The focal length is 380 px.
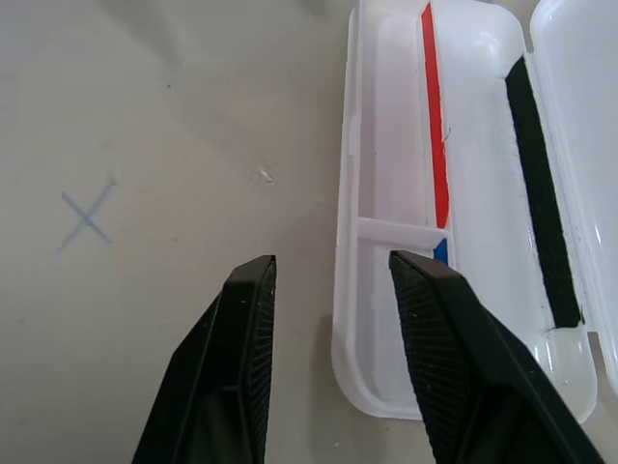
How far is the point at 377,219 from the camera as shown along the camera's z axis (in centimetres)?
15.7

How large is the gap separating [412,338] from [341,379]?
0.133ft

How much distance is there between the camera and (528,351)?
0.207 ft

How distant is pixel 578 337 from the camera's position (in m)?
0.139

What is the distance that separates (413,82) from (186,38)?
11.3 cm

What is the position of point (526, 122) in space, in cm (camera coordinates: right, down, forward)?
(9.9, -4.9, 17.0)

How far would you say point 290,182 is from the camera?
0.157 metres

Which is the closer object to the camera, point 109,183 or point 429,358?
point 429,358

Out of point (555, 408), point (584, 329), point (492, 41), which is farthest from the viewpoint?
point (492, 41)

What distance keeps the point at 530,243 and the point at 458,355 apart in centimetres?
11.6

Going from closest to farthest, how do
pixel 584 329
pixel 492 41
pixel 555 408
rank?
pixel 555 408 < pixel 584 329 < pixel 492 41

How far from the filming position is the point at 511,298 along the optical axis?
0.147 meters

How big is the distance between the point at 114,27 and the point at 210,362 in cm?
18.2

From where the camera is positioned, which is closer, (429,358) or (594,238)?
(429,358)

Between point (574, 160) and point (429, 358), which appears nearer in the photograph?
point (429, 358)

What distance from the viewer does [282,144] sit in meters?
0.163

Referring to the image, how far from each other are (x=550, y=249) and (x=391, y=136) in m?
0.081

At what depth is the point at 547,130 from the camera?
0.165 meters

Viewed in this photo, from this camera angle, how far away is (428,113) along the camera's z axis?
0.183 metres

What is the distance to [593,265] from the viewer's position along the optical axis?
0.466ft

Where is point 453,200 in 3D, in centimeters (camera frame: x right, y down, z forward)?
(6.2, -1.3, 15.9)

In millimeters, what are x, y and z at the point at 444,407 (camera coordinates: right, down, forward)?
(24, 31, 67)

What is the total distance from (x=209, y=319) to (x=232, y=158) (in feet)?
0.326
